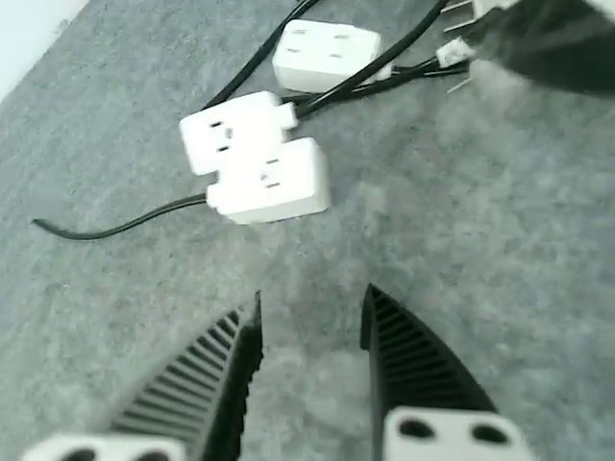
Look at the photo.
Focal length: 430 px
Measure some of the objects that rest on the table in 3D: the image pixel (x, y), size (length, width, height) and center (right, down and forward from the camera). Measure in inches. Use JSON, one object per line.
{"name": "white power plug", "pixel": [292, 181], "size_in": [2.3, 1.2, 0.9], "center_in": [-0.7, -0.7, 8.0]}
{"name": "white power plug", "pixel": [253, 124], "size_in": [2.3, 1.2, 1.1], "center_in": [-1.2, -1.8, 8.6]}
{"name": "white power plug", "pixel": [309, 56], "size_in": [1.9, 1.2, 1.0], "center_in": [0.5, -3.4, 8.7]}

